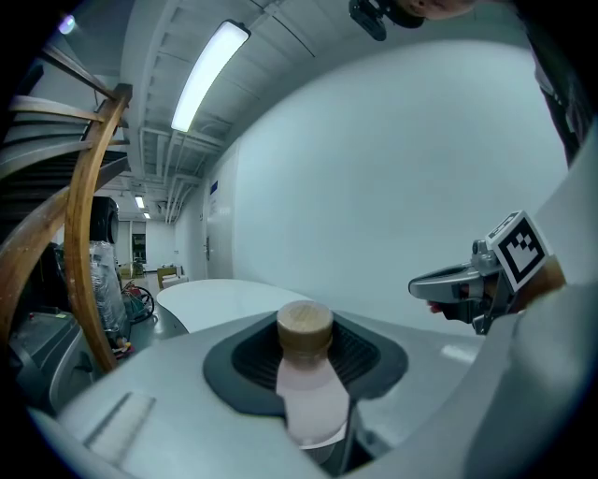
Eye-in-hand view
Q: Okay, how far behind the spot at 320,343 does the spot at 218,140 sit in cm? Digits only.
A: 124.8
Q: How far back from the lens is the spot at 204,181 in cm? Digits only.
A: 179.6
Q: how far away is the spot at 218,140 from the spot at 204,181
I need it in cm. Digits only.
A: 73.7
